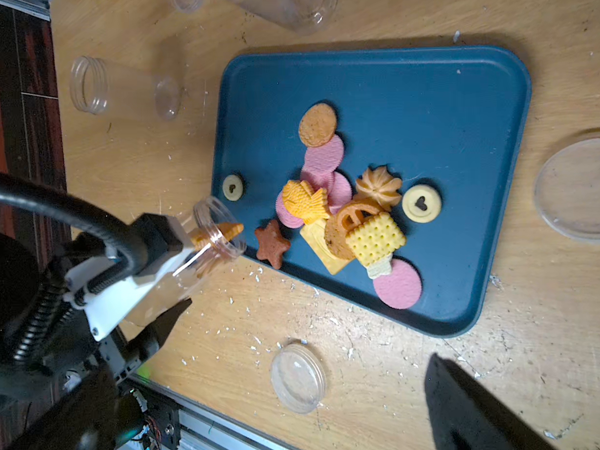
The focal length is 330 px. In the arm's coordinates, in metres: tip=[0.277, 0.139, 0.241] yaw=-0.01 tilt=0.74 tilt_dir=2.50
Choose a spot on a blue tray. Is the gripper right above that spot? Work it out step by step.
Blue tray: at (432, 107)
Where the gripper would land: (430, 246)
Gap right in the picture ≈ -0.001 m
Gap up in the picture ≈ 0.109 m
Picture right, in the arm's axes = (cos(yaw), sin(yaw)) = (cos(-0.01), sin(-0.01)) = (1.000, -0.010)
Picture up, in the arm's axes = (-sin(yaw), cos(yaw)) = (0.010, 1.000)
Move = gap right × picture right + gap up × picture up = -0.001 × (1.000, -0.010) + 0.109 × (0.010, 1.000) = (0.000, 0.109) m
Target = tip + move = (0.277, 0.139) + (0.000, 0.109) = (0.277, 0.248) m
Length of the move = √(0.000² + 0.109²) = 0.109 m
Lined up (within 0.02 m)? 0.109 ≥ 0.02, so no
